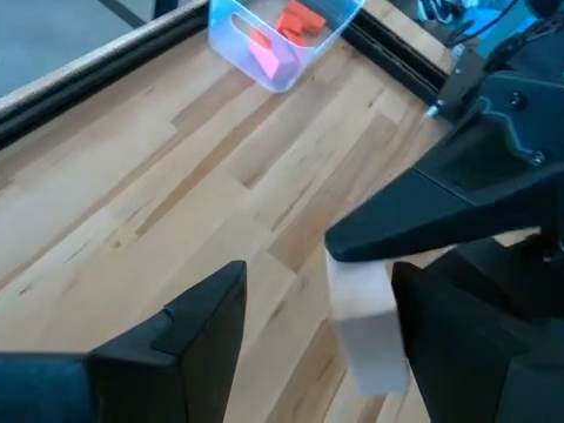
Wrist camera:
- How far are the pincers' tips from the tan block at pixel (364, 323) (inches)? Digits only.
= 0.7
